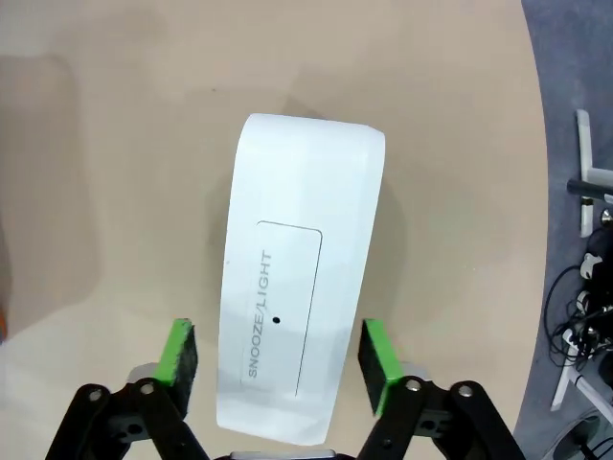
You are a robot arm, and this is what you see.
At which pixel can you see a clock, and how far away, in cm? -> (305, 211), 10.7 centimetres
